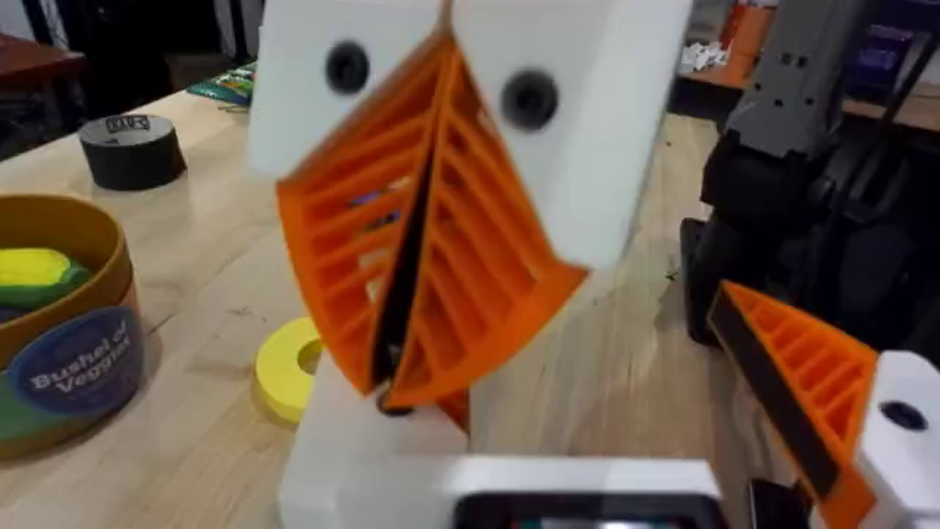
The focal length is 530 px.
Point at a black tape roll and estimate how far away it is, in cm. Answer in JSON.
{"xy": [128, 141], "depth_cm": 52.5}
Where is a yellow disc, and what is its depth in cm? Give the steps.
Position in the image: (285, 382)
Edge pixels: (256, 360), (305, 371)
Size in the image = √((305 - 256)² + (371 - 360)²) = 50 px
Physical size ≈ 3.4 cm
Distance = focal length · physical size / size in the image = 530 · 3.4 / 50 = 36.0 cm
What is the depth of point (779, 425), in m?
0.184
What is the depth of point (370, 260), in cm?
15.1
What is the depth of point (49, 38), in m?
2.166
